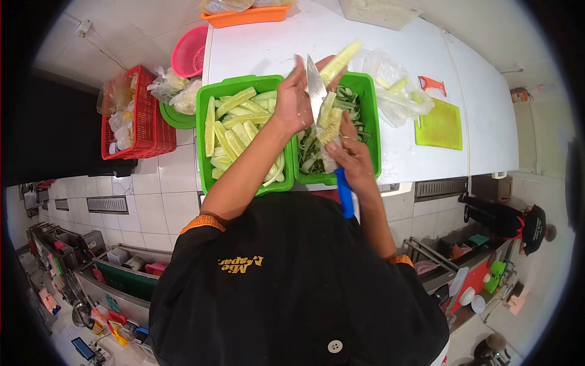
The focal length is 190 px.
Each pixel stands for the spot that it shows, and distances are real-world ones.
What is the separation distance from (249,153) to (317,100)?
0.15 m

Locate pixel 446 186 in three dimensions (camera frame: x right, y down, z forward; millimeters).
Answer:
(1784, 24, 1674)

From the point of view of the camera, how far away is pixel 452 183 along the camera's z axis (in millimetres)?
1699

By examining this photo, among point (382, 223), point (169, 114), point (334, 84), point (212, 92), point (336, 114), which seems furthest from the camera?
point (169, 114)

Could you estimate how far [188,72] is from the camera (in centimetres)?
72.6

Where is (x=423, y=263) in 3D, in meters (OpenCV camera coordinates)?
(1.015, 0.616, 1.130)

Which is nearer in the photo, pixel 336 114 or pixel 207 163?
pixel 336 114

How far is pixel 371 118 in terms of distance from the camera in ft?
1.52

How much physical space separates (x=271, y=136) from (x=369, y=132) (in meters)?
0.31

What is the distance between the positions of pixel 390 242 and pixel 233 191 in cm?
34.6

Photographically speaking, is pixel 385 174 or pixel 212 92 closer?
pixel 212 92

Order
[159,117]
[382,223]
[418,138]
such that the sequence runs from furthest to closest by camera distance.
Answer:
[159,117], [418,138], [382,223]

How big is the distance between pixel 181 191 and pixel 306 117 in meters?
1.49

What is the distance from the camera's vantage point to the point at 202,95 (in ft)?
1.34

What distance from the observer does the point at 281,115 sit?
0.30 metres

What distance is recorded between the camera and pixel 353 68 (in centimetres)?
51.7

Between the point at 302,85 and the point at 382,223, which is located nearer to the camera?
the point at 302,85

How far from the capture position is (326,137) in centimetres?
28.8

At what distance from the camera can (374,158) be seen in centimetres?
48.2

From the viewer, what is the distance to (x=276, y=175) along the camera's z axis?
0.48m

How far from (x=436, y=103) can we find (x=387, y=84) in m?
0.27

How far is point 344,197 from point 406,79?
0.56m

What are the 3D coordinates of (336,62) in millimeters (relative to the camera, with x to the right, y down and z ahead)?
(74, -218, 277)
